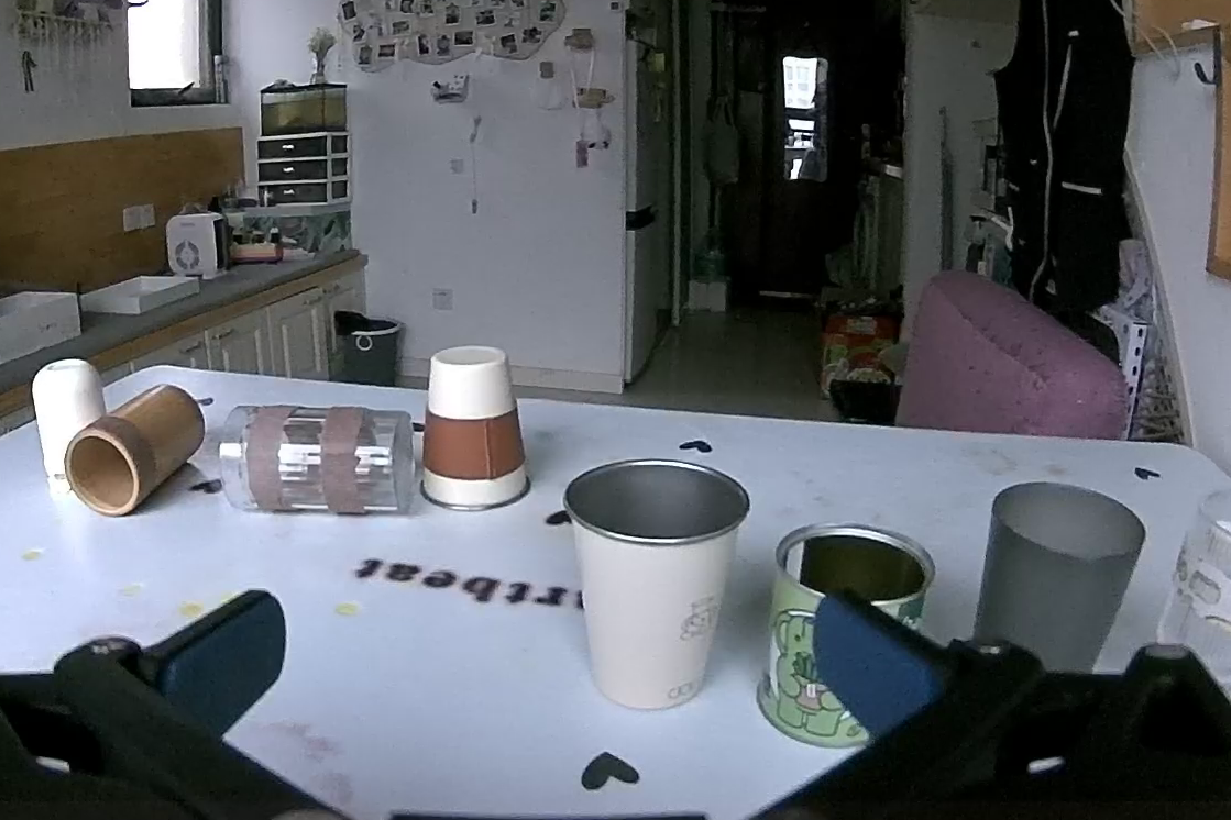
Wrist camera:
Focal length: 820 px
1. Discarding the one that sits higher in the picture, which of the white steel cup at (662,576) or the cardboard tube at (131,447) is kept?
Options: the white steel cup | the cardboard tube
the white steel cup
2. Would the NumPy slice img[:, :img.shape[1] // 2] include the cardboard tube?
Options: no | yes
yes
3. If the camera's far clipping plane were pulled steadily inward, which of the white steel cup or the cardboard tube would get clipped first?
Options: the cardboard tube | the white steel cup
the cardboard tube
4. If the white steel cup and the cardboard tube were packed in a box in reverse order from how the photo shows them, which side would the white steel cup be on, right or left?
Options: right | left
left
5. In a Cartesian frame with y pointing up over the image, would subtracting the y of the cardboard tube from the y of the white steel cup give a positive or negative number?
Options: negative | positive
negative
